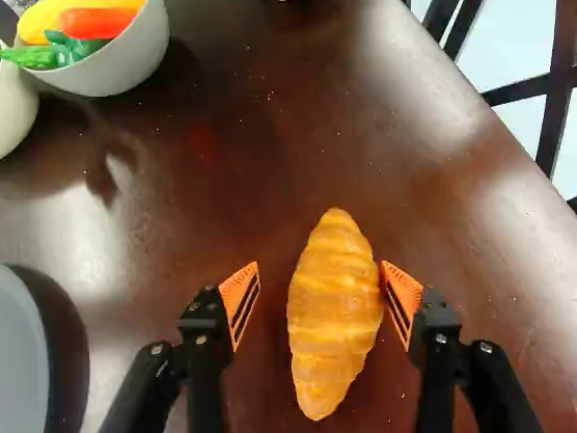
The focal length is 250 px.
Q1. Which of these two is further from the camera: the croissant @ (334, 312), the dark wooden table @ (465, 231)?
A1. the dark wooden table

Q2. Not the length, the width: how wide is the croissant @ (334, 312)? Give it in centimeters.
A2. 6.5 centimeters

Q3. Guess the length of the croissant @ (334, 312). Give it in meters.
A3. 0.139 meters

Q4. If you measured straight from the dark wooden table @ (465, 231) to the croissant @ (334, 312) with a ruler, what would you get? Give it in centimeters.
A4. 13.0 centimeters

